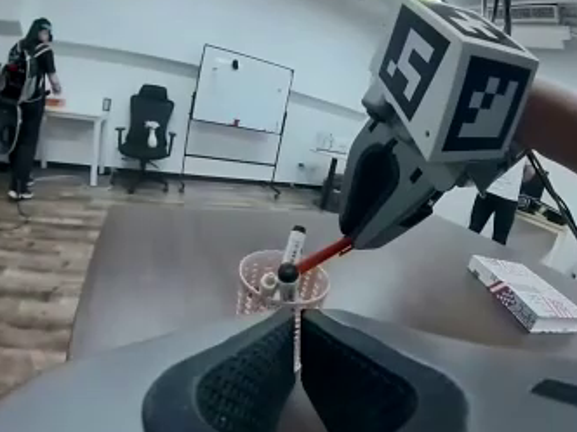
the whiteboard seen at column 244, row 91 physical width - 3.7 feet
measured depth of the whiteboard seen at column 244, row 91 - 10.2 feet
